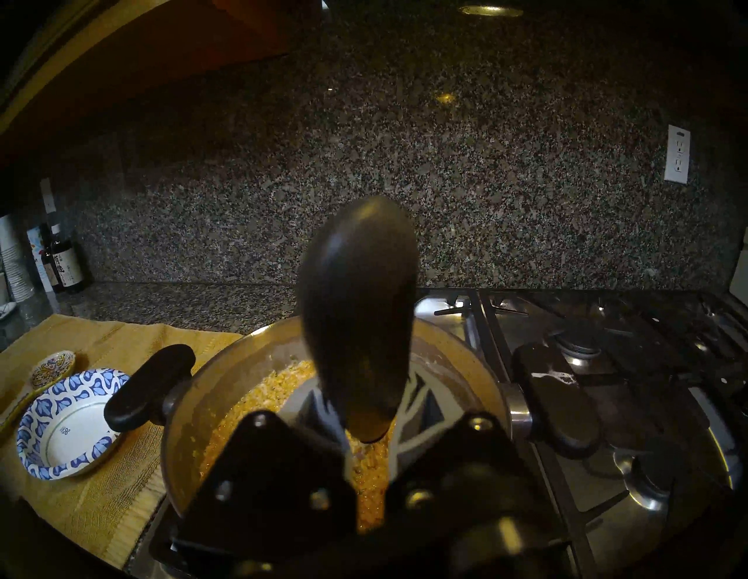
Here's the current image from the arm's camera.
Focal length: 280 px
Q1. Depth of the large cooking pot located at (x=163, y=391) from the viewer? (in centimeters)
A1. About 17.1 cm.

